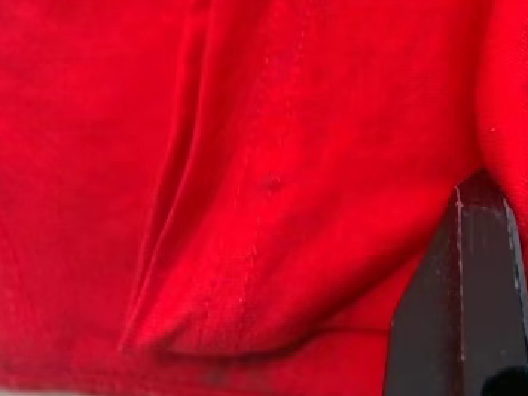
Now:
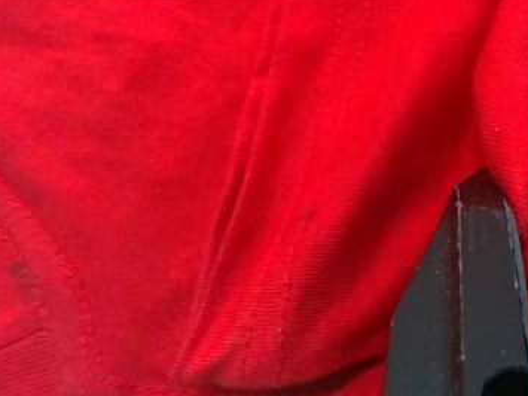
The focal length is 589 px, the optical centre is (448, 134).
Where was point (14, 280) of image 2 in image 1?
out of view
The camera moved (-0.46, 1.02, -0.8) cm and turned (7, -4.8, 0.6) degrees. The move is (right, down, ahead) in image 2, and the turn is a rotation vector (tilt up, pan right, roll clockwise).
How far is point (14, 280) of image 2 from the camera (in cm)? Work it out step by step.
Match in image 1: out of view, so can't triangulate
Depth ≈ 10.1 cm
